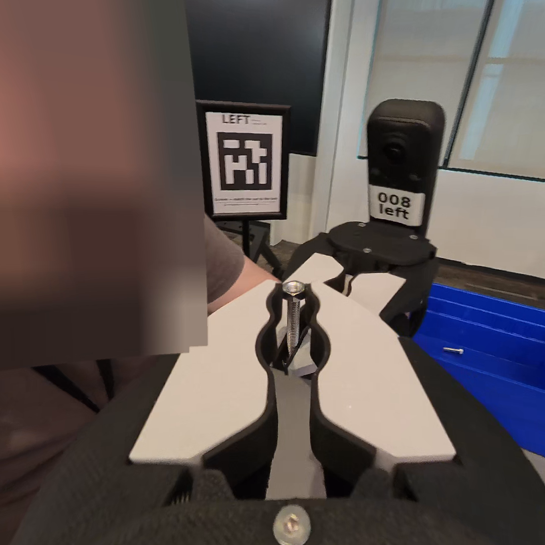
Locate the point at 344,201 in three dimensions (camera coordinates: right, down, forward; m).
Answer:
(0.673, -0.609, 2.948)

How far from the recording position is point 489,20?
220.4 cm

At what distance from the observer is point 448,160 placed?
8.332ft

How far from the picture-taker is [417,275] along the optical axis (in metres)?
0.194

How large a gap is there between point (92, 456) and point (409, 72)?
10.032 feet

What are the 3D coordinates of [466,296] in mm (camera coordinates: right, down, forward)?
(331, 46, 517)

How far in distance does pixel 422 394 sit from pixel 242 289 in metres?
0.428

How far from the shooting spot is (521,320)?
1.576ft

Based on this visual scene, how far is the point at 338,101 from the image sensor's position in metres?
2.642

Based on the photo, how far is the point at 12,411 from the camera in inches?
12.43

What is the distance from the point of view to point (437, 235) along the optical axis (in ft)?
8.824

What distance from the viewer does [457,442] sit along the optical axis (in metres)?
0.060

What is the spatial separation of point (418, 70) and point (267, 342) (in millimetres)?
3005

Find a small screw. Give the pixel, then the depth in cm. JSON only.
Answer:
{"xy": [453, 350], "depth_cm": 51.6}

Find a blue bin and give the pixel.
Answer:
(529,375)
